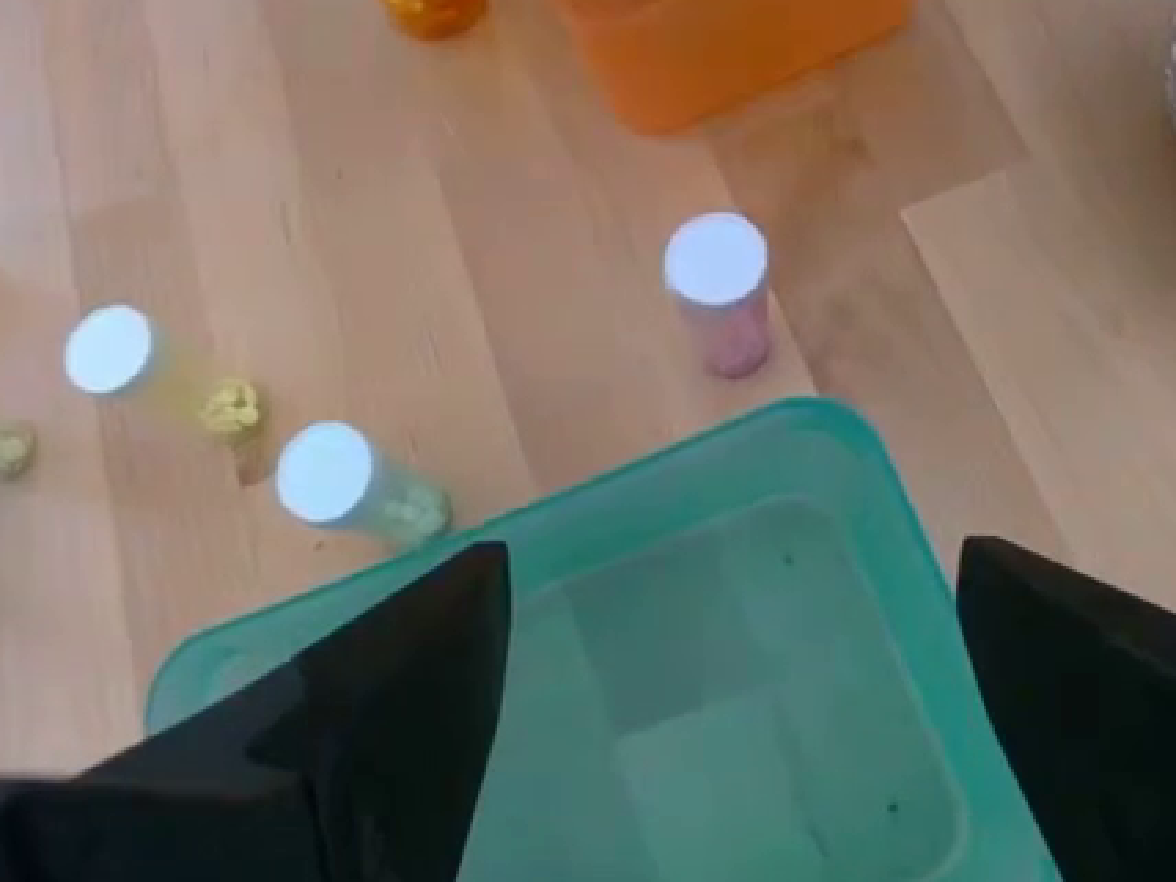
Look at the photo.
[INFO] far object the small pink bottle vs the orange bin at (x=693, y=37): orange bin
[INFO] sensor-to-teal bin at (x=748, y=765) distance (cm): 25
[INFO] breadth of the small pink bottle (cm): 2
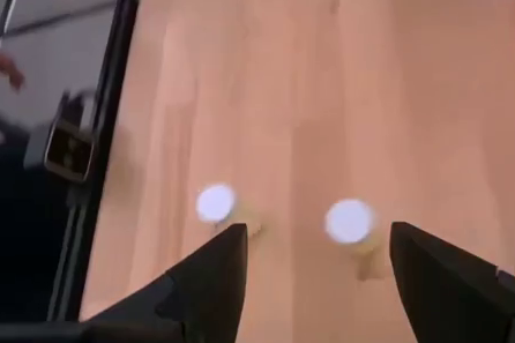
[INFO] sensor-to-white cap at (x=350, y=217) distance (cm): 22
[INFO] breadth of the white cap at (x=350, y=217) (cm): 3
